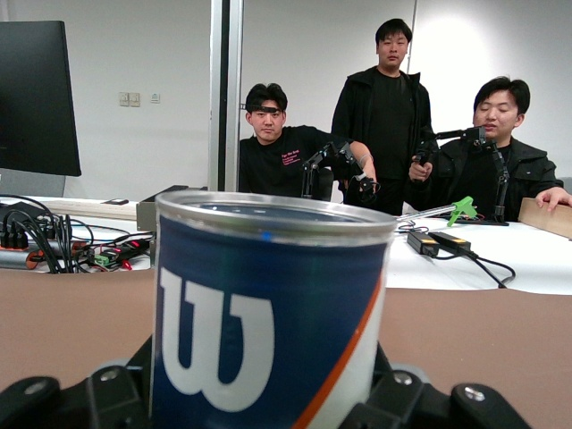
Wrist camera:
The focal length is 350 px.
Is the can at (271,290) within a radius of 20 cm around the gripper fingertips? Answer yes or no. yes
